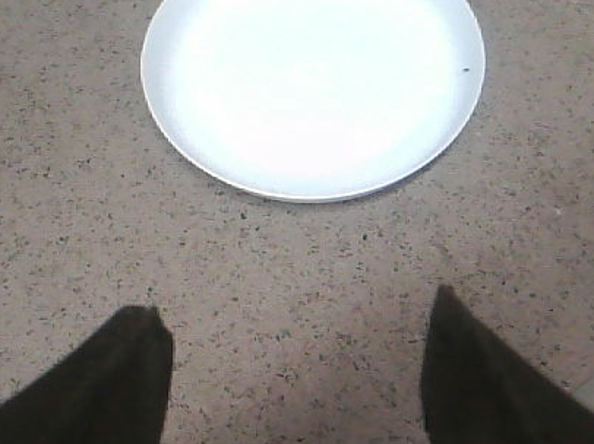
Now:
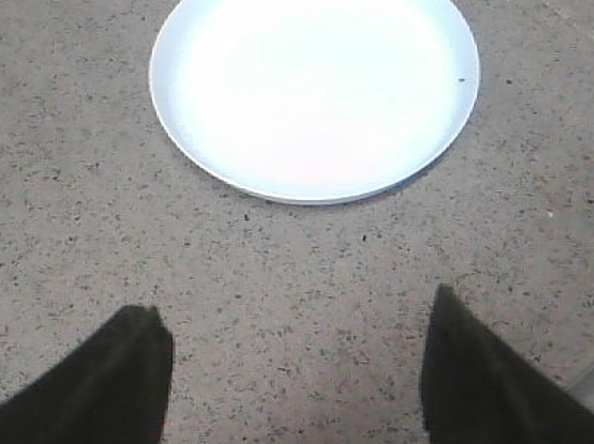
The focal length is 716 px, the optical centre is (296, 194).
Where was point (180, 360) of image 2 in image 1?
[176, 365]
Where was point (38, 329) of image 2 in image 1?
[29, 334]
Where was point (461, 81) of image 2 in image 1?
[465, 70]
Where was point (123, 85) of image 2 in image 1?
[115, 76]
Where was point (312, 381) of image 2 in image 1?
[311, 388]
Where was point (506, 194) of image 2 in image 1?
[513, 191]
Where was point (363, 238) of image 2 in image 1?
[364, 237]
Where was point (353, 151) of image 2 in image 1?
[353, 145]
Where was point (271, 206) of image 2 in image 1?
[268, 204]
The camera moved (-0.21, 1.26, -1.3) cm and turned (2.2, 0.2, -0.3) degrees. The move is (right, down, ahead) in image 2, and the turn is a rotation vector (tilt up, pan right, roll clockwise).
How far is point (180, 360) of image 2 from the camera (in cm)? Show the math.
Same point in image 1: (176, 365)
Lens distortion: small
Corrected for the turn = (176, 365) rotated by (-2.2, -0.2, 0.3) degrees = (171, 394)
Parallax in y = 394 - 360 = 34 px
Pixels from centre = 394 - 194 = 200 px
Depth = (focal length * move down - pixels from centre * move ahead) / parallax = (716 * 1.26 - 200 * (-1.3)) / 34 = (902.16 - (-260)) / 34 = 1162.16 / 34 = 34.2 cm
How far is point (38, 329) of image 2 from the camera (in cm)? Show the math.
Same point in image 1: (29, 334)
Lens distortion: small
Corrected for the turn = (29, 334) rotated by (-2.2, -0.2, 0.3) degrees = (23, 362)
Parallax in y = 362 - 329 = 33 px
Pixels from centre = 362 - 194 = 168 px
Depth = (focal length * move down - pixels from centre * move ahead) / parallax = (716 * 1.26 - 168 * (-1.3)) / 33 = (902.16 - (-218.4)) / 33 = 1120.56 / 33 = 34.0 cm
